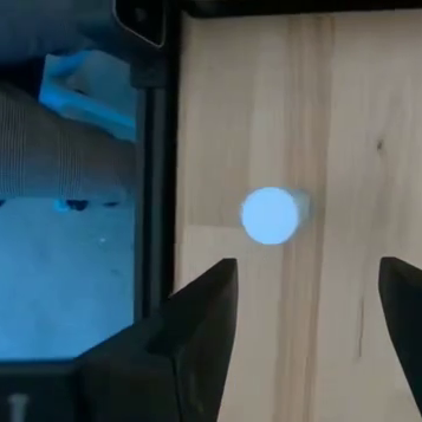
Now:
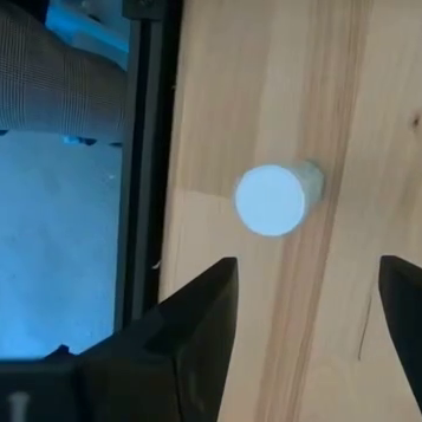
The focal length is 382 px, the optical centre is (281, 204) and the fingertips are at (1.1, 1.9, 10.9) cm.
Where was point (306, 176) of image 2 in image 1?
[296, 195]
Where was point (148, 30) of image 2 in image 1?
[152, 95]
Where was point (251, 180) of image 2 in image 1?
[253, 198]
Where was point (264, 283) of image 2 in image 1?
[268, 297]
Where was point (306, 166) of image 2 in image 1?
[294, 189]
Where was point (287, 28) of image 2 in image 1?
[268, 80]
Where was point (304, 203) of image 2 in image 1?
[297, 215]
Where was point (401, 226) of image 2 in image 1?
[379, 235]
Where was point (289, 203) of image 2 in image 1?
[285, 213]
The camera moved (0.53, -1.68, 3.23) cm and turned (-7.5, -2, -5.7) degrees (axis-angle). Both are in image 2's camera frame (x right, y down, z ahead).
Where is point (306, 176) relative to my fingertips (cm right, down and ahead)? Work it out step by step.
In image 1: (296, 195)
Lens distortion: small
Corrected for the turn = (296, 195) rotated by (7.5, 2, 5.7) degrees = (313, 147)
Shift in y = 147 - 176 = -29 px
Pixels from centre = 147 - 204 = -57 px
Depth = (focal length * move down - pixels from centre * move ahead) / shift = (382 * (-1.68) - (-57) * 3.23) / (-29) = (-641.76 - (-184.11)) / (-29) = -457.65 / (-29) = 15.8 cm
Right of the camera = (x - centre x) * depth / focal length = (306 - 281) * 15.8 / 382 = 1.0 cm
Down from the camera = (y - centre y) * depth / focal length = (176 - 204) * 15.8 / 382 = -1.2 cm
Offset = (right, down, depth) - fingertips = (1.0, -1.2, 15.8) - (1.1, 1.9, 10.9) = (-0.1, -3.1, 4.9) cm
Is that point where the fingertips would close? no
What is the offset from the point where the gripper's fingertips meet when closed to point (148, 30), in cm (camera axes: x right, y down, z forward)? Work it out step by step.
In image 1: (152, 95)
Lens distortion: small
Corrected for the turn = (152, 95) rotated by (7.5, 2, 5.7) degrees = (175, 28)
Shift in x = 175 - 148 = 27 px
Pixels from centre = 175 - 281 = -106 px
Depth = (focal length * move right - pixels from centre * move ahead) / shift = (382 * 0.53 - (-106) * 3.23) / 27 = (202.46 - (-342.38)) / 27 = 544.84 / 27 = 20.2 cm
Right of the camera ~ -7.1 cm
Down from the camera ~ -9.3 cm
Offset = (right, down, depth) - fingertips = (-7.1, -9.3, 20.2) - (1.1, 1.9, 10.9) = (-8.2, -11.2, 9.3) cm
Is that point where the fingertips would close? no
